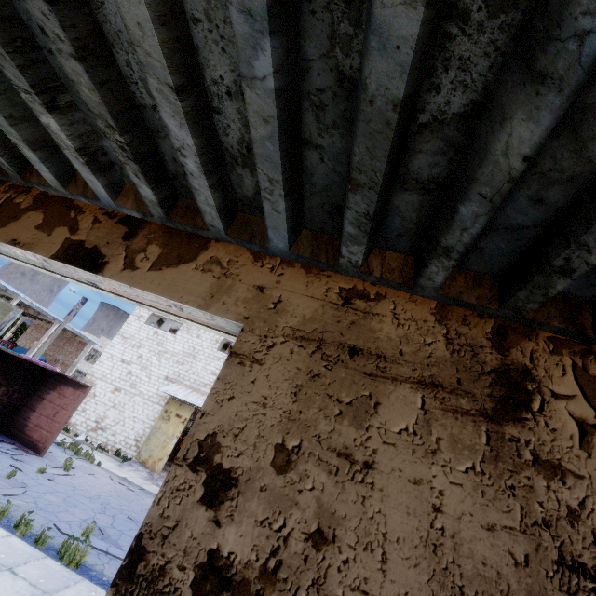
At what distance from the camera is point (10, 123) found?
2.11 metres

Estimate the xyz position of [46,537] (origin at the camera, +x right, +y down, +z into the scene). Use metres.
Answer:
(-5.57, 5.30, 6.59)

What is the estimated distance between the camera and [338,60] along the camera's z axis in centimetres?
123

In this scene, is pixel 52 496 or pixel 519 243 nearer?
pixel 519 243

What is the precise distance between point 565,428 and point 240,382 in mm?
1805

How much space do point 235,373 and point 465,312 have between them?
1545 mm

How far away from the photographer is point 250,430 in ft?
5.41

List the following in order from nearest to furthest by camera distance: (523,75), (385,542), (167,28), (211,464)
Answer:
(523,75) < (167,28) < (385,542) < (211,464)

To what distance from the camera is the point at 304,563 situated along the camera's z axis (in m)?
1.36

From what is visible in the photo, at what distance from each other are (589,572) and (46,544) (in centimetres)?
957

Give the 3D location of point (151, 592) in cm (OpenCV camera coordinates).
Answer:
(-65, 131, 132)

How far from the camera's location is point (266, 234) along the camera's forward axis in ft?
7.25

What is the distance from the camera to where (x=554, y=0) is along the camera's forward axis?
850 mm

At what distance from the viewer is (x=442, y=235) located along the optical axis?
5.12 feet

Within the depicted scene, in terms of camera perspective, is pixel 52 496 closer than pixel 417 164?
No

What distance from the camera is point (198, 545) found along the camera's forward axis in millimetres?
1401

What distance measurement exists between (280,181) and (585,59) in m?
1.22

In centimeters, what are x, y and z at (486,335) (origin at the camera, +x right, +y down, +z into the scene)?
(120, 24, 189)

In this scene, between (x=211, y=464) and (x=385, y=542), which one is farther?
(x=211, y=464)

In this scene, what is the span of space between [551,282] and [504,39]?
1.15 m

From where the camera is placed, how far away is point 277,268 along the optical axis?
2211mm

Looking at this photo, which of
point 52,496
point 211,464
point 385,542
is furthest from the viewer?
point 52,496

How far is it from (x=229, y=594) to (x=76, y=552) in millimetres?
8020
